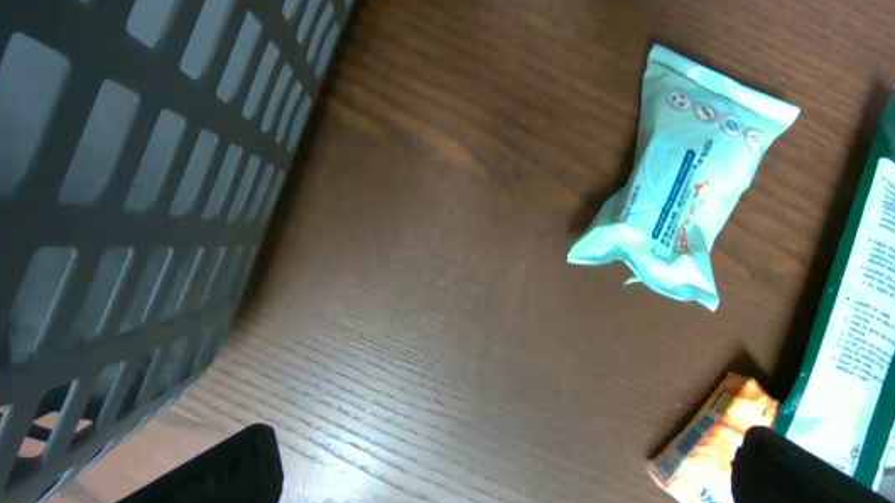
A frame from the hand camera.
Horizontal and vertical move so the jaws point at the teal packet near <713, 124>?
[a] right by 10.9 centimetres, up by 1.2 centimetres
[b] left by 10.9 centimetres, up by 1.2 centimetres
a
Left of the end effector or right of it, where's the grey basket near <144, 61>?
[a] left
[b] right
a
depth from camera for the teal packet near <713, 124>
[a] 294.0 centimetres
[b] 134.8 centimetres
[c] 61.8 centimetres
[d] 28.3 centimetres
d
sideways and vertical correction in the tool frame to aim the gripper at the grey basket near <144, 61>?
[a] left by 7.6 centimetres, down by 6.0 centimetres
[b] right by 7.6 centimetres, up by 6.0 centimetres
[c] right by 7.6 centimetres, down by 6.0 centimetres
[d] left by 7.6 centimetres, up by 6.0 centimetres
d
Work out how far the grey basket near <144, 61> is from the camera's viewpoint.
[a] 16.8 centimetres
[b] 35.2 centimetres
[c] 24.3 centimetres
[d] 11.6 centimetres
d
